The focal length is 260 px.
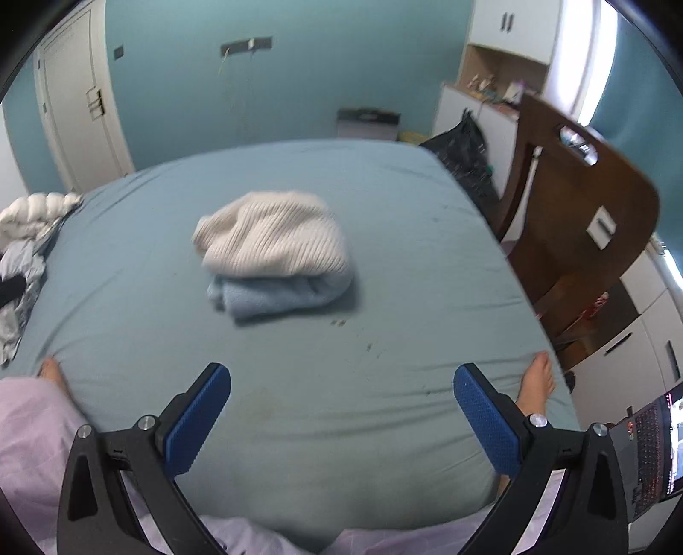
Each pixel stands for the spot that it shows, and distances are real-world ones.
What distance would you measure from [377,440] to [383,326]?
0.195m

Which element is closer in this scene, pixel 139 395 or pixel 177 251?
pixel 139 395

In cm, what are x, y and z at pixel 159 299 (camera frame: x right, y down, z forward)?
(-35.7, 1.7, 42.0)

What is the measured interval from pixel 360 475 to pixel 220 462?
191 mm

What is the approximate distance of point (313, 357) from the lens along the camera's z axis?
1.310 feet

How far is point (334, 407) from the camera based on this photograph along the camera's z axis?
1.155 feet

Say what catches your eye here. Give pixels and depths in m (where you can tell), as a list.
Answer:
- folded white knit garment (273, 237)
- bed (406, 278): 0.529 m
- laptop (653, 452)
- brown wooden chair (572, 230)

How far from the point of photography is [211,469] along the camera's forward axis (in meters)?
0.262

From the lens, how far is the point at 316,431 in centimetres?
32.6

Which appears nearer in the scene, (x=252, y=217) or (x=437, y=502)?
(x=437, y=502)

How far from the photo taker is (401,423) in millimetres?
344

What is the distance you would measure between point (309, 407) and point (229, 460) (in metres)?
0.142

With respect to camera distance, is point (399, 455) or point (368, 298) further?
point (368, 298)

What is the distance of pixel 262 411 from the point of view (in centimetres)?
33.2

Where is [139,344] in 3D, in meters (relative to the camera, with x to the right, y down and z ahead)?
(-0.363, 0.096, 0.359)

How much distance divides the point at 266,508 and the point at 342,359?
0.256 meters

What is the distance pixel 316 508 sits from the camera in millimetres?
255

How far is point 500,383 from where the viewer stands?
392 millimetres
